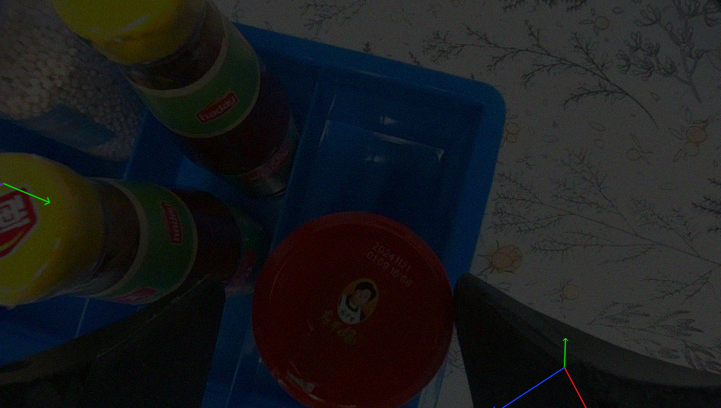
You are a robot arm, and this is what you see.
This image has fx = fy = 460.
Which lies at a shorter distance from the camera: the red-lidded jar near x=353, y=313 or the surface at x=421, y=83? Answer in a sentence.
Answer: The red-lidded jar near x=353, y=313 is closer to the camera.
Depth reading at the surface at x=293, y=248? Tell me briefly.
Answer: 14.3 cm or so.
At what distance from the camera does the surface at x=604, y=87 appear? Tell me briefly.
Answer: About 30.5 cm from the camera.
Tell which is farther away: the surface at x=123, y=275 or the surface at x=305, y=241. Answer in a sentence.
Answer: The surface at x=305, y=241 lies farther out.
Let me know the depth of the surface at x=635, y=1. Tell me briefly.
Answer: Around 31.4 cm.
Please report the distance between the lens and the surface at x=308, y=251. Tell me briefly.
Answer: Looks like 14.4 cm.
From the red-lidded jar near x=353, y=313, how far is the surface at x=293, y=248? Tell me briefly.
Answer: About 2.8 cm apart.
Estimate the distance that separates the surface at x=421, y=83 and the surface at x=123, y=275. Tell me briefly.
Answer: 15.2 cm
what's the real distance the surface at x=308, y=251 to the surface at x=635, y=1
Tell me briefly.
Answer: 30.1 cm
